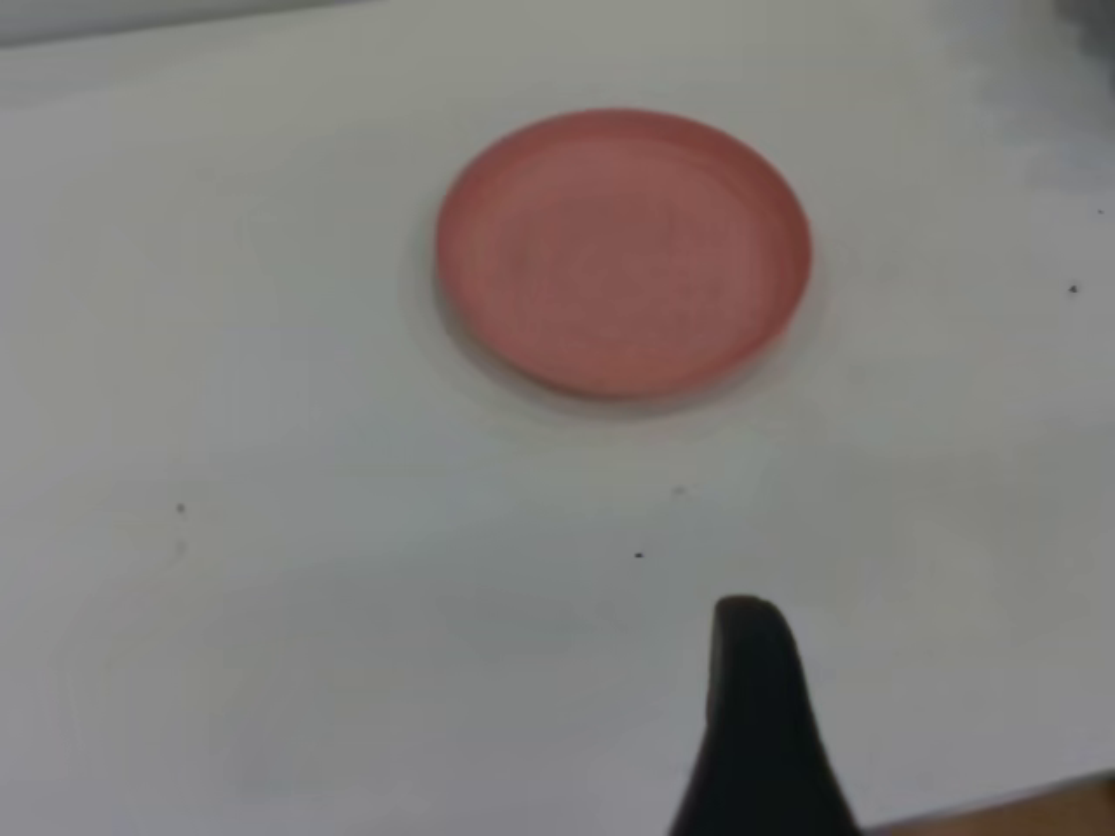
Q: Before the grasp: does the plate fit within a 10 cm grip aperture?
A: no
